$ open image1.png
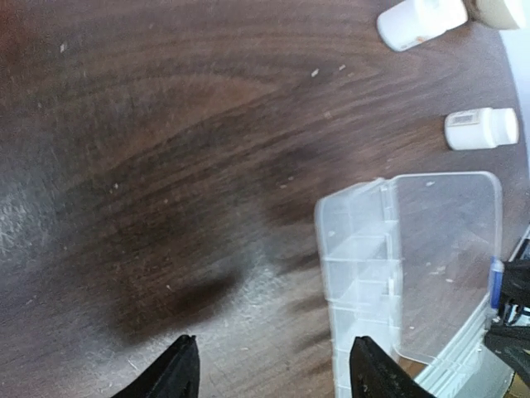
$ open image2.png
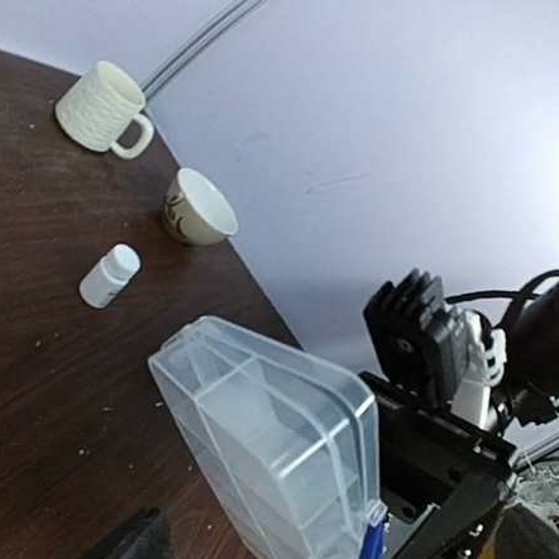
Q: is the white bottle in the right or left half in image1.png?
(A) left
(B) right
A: (B) right
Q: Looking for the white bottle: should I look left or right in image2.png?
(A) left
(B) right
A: (A) left
